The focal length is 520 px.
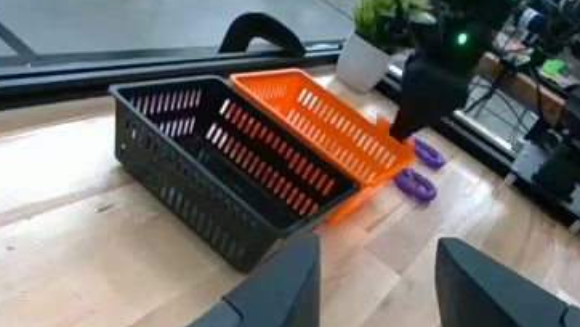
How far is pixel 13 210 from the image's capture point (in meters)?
0.304

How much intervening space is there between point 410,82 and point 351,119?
2.71 inches

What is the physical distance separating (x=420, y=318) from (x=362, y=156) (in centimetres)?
17.4

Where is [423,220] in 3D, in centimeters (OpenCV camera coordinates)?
(13.3, 5.7, 50.5)

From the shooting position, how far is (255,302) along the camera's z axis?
0.242 ft

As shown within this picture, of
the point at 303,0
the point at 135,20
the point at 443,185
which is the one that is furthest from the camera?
the point at 303,0

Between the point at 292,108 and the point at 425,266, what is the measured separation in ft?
0.674

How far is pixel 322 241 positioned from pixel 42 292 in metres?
0.202

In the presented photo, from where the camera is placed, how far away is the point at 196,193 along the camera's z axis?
1.083 ft

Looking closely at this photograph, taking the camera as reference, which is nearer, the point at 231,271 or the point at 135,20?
the point at 231,271

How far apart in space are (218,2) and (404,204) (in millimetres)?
3223

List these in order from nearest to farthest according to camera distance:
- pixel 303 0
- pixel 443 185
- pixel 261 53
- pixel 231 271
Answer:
pixel 231 271 → pixel 443 185 → pixel 261 53 → pixel 303 0

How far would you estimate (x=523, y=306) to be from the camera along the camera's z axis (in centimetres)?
7.1

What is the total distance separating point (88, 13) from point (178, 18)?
552mm

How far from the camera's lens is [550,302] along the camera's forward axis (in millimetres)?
72

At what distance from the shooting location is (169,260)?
1.056 feet

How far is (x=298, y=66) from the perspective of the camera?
0.705 metres

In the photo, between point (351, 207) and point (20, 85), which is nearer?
point (20, 85)

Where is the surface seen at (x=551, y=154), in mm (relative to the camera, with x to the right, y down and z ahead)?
(367, -13, 693)

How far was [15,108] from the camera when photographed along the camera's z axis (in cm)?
38.5

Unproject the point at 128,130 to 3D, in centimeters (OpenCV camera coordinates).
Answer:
(-10.3, -2.1, 34.9)

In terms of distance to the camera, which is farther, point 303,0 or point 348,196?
point 303,0

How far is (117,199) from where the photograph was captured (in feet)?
1.140
